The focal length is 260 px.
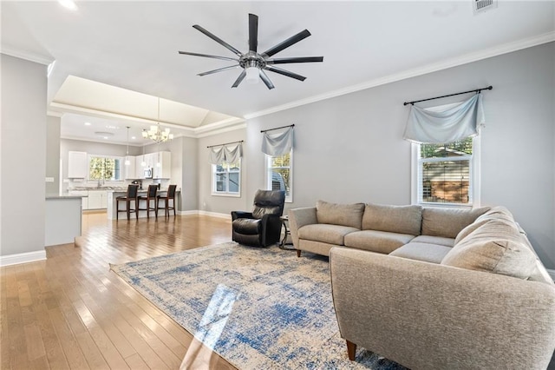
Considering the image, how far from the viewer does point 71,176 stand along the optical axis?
9430 mm

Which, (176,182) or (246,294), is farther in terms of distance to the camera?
(176,182)

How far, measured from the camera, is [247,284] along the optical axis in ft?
9.14

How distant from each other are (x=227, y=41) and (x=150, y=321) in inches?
122

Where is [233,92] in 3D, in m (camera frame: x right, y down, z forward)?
(-0.83, -1.75, 4.83)

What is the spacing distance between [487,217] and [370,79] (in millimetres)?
2927

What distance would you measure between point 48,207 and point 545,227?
23.3 feet

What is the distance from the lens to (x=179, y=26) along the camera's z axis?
2.87 meters

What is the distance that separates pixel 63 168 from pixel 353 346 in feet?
37.9

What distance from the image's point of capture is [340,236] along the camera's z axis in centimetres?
336

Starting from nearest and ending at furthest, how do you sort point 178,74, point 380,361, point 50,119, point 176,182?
1. point 380,361
2. point 178,74
3. point 50,119
4. point 176,182

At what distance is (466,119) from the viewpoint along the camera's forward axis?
11.0 feet

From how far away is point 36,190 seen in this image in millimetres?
3586

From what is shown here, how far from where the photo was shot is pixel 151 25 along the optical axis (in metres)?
2.86

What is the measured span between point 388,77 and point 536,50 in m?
1.67

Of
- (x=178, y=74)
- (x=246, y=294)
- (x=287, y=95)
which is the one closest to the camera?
(x=246, y=294)

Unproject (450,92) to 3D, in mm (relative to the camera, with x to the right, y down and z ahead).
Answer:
(2434, -1299, 3594)

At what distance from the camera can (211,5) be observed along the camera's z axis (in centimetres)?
254

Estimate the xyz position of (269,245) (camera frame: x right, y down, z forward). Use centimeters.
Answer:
(-14, 104, 440)

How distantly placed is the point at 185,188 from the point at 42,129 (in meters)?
5.34

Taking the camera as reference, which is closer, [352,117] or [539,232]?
[539,232]

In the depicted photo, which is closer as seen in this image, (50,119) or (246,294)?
(246,294)

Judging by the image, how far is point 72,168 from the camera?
30.9 ft
